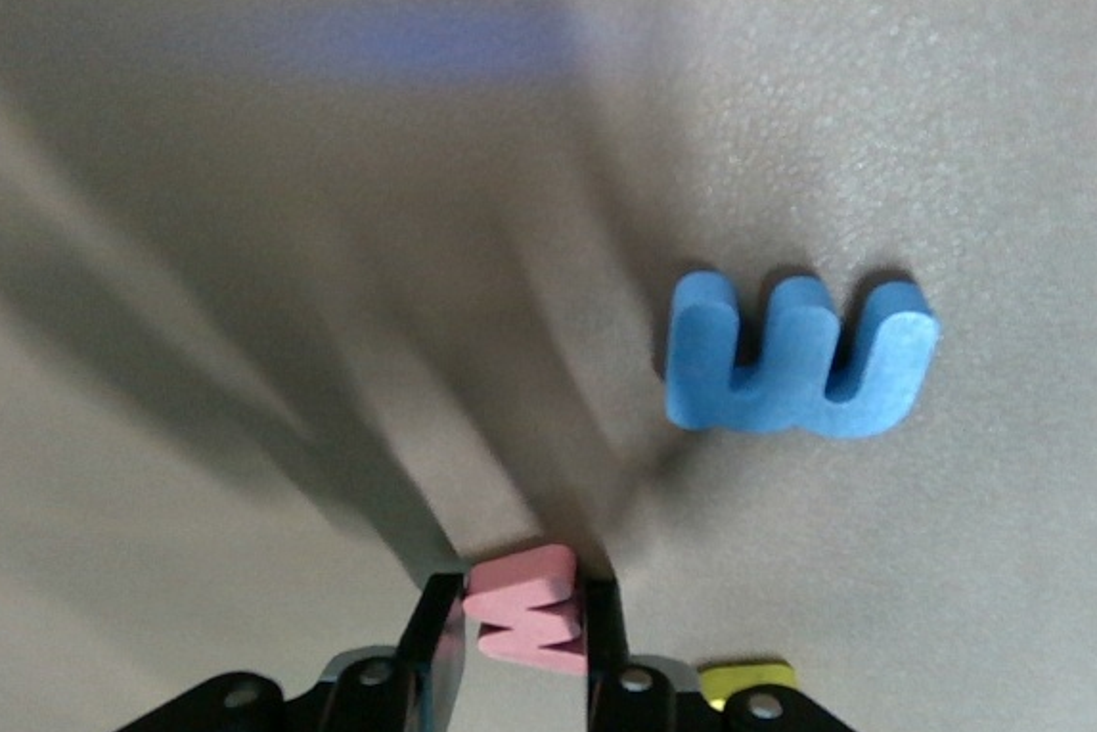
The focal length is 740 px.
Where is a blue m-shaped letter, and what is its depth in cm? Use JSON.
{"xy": [793, 388], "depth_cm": 10.9}
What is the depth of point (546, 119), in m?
0.095
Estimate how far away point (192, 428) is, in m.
0.137
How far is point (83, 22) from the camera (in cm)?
9.3
